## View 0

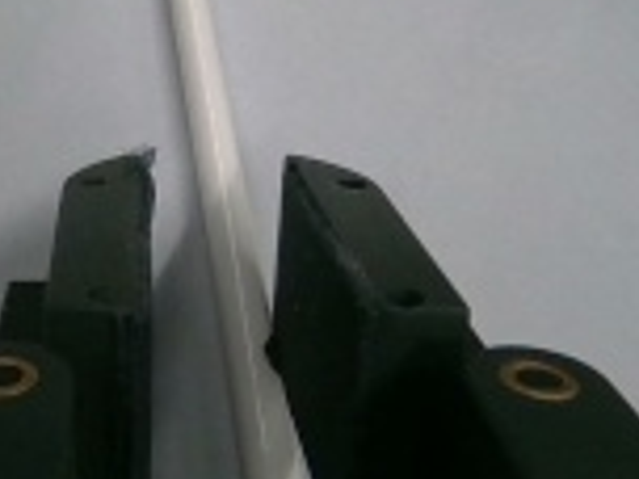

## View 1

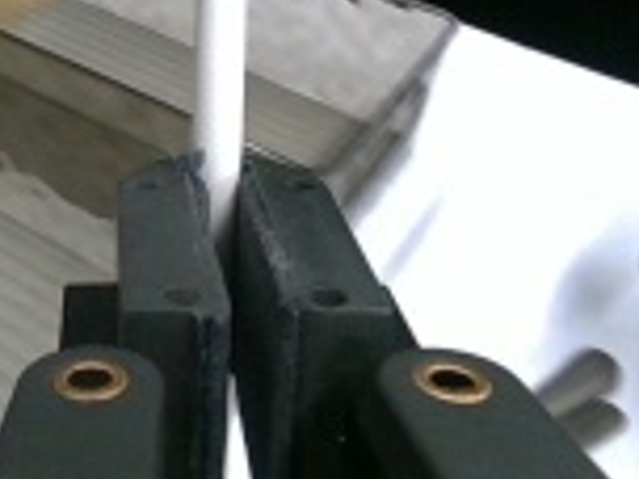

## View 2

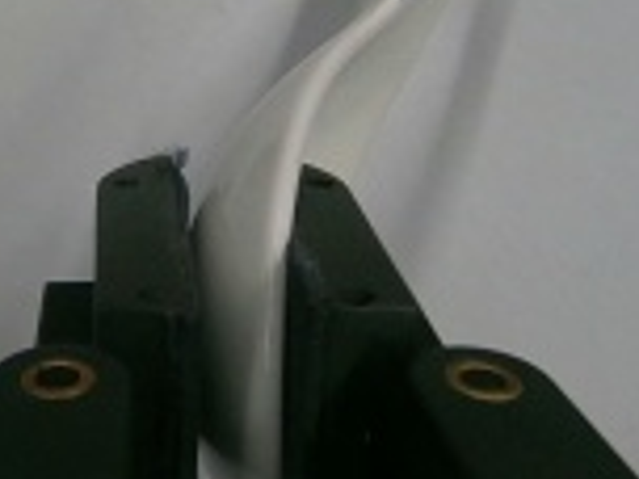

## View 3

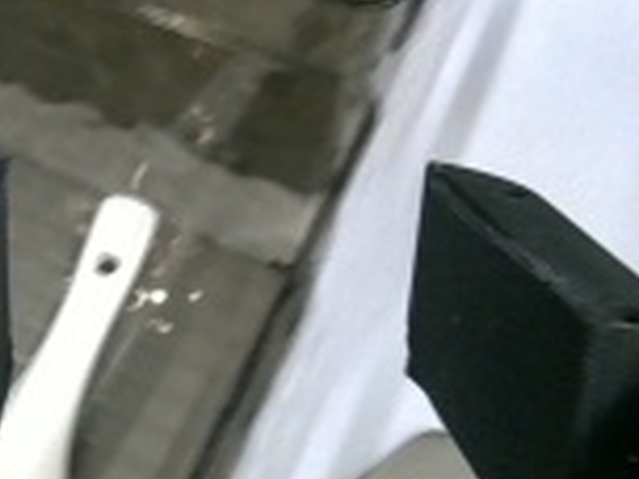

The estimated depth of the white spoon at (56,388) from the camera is 0.220 metres.
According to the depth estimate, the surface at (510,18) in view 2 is 0.180 metres from the camera.
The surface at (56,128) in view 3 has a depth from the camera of 0.258 metres.
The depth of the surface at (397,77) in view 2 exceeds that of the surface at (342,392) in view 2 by 0.086 metres.
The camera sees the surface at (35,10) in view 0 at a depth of 0.120 metres.
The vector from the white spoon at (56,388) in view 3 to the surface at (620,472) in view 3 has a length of 0.167 metres.
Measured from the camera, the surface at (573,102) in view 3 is 0.318 metres away.
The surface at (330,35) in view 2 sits 0.170 metres from the camera.
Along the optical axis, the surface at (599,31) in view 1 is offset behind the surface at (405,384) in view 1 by 0.997 metres.
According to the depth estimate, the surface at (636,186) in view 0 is 0.141 metres from the camera.
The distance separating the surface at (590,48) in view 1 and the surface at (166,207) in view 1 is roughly 1.056 metres.
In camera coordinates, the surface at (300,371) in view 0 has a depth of 0.089 metres.
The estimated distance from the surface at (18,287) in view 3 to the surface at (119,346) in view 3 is 0.033 metres.
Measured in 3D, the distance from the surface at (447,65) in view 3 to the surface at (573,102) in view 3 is 0.042 metres.
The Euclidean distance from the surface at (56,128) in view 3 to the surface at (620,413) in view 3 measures 0.211 metres.
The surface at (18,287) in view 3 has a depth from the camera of 0.242 metres.
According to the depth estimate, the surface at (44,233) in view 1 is 0.391 metres from the camera.
